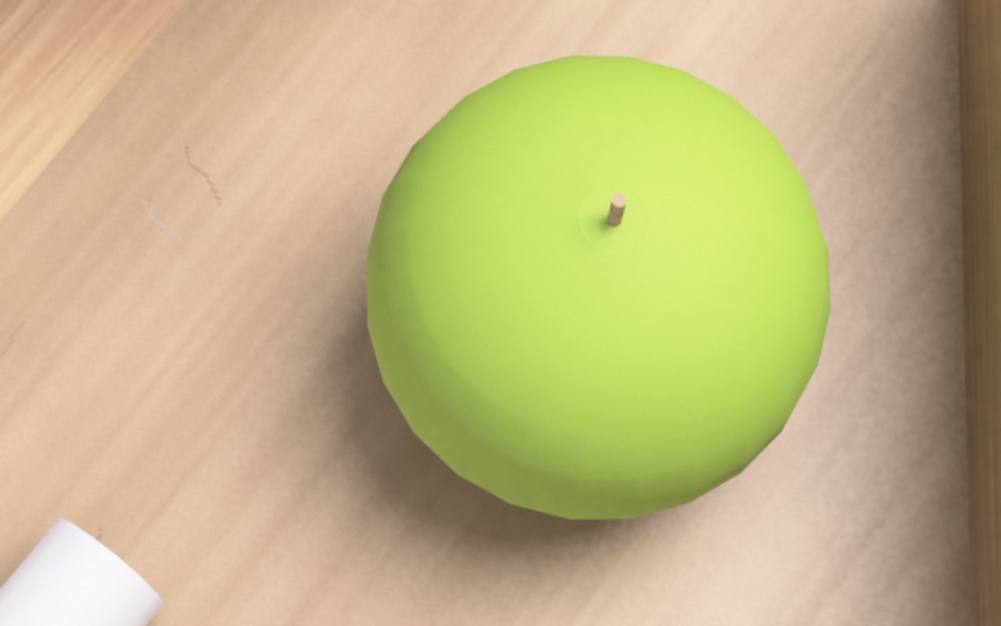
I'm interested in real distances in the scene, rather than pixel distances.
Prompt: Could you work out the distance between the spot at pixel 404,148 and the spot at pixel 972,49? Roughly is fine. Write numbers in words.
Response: eleven centimetres

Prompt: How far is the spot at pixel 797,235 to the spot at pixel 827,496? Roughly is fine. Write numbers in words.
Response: seven centimetres

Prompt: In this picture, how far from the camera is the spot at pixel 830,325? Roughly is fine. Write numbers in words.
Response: fifty-six centimetres

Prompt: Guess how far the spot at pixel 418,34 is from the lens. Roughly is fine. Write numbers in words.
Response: fifty-seven centimetres

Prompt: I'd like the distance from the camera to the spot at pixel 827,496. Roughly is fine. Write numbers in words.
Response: fifty-five centimetres

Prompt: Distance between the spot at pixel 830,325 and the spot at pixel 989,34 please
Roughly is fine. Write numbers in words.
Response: six centimetres

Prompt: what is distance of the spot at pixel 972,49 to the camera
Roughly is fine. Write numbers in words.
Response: fifty-six centimetres

